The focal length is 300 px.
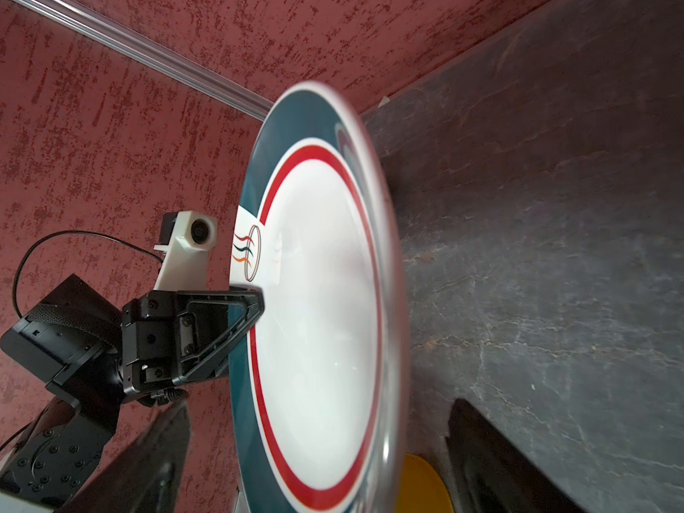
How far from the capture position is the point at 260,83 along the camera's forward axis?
0.598 metres

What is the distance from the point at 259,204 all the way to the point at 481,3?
36.5cm

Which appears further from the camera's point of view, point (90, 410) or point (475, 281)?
point (475, 281)

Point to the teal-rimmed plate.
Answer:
[322, 333]

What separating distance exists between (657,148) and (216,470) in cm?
83.2

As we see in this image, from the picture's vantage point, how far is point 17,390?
47.2cm

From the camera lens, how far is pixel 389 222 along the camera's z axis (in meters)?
0.074

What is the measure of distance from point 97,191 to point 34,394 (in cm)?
34.4

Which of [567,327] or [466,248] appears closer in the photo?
[567,327]

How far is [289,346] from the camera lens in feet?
0.576

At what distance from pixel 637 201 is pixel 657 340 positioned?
9.3cm

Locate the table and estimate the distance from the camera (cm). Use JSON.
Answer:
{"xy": [590, 217], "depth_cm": 26.6}

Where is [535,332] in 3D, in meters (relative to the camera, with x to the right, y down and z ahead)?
(0.163, 0.060, 0.280)

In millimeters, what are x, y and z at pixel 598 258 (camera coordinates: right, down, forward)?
(197, 1, 256)

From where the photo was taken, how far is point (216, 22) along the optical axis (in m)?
0.459

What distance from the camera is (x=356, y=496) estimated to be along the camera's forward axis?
10.4cm

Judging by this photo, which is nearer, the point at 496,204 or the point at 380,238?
the point at 380,238

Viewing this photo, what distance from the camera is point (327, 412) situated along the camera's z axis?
0.131m

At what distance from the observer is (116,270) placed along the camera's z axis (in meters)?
0.541
